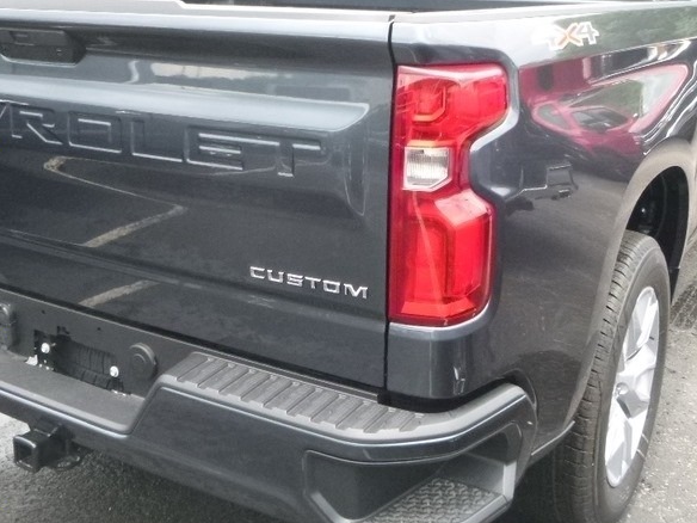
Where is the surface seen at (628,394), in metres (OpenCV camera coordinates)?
(0.83, 0.39, 2.82)

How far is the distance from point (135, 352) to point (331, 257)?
0.63 m

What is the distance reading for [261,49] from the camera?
187 cm

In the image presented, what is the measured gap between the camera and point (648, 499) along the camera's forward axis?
304cm

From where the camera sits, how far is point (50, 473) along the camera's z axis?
10.5 ft

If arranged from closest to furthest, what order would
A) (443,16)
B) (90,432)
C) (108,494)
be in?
(443,16) → (90,432) → (108,494)

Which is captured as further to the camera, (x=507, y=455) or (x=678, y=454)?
(x=678, y=454)

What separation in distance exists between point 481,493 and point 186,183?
0.91 metres

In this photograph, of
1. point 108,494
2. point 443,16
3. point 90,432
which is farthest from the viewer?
point 108,494

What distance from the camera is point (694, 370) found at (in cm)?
395

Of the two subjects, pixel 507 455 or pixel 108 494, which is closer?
pixel 507 455

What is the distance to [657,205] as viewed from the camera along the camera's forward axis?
321cm

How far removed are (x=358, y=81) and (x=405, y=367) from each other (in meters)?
0.57

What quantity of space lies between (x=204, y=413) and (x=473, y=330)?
585 millimetres

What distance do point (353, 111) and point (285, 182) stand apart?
0.20m

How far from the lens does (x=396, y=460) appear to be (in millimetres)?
1847

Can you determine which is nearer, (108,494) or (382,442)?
(382,442)

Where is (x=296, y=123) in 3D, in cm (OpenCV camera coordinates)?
(-10, -27, 184)

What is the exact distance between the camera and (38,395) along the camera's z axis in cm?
230

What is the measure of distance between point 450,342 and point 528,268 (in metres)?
0.26

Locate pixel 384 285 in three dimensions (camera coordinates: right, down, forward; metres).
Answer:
(0.07, 0.05, 1.86)

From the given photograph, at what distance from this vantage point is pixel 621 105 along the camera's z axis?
2347 millimetres

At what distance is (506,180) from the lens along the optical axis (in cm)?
185
